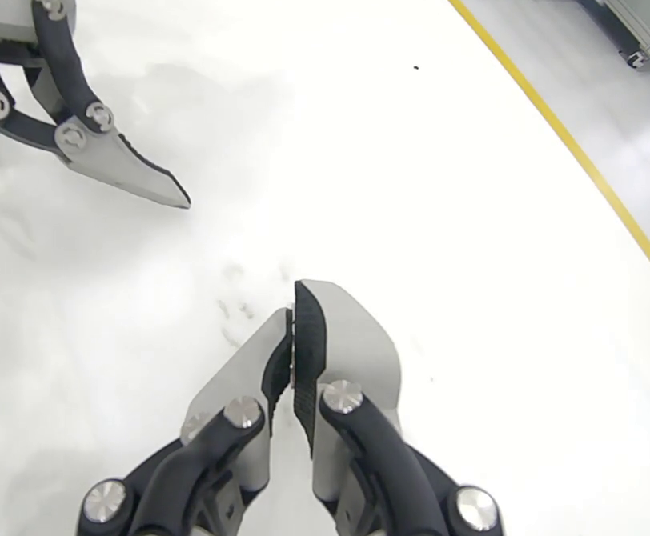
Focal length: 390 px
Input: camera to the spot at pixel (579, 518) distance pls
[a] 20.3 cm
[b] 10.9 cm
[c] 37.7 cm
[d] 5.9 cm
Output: a
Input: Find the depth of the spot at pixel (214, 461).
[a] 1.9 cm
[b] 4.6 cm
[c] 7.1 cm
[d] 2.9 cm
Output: c
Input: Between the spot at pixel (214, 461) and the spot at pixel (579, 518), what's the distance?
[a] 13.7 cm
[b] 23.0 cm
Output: b
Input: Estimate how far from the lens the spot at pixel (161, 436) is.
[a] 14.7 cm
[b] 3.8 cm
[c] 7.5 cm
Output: a
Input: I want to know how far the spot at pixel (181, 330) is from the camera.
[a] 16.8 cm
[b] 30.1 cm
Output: a
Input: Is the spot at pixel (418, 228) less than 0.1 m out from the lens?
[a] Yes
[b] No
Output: b
